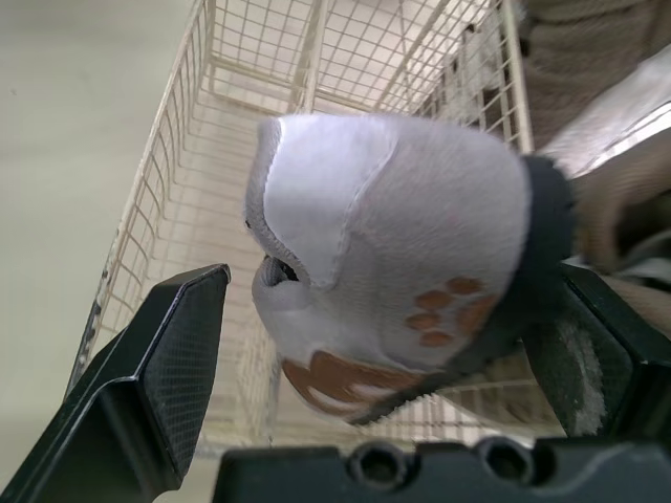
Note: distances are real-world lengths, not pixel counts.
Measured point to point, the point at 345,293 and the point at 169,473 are 4.3 cm apart.
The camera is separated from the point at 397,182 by 6.9 cm.
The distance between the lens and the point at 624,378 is 6.4 cm.
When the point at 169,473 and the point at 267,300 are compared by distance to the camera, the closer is the point at 169,473.
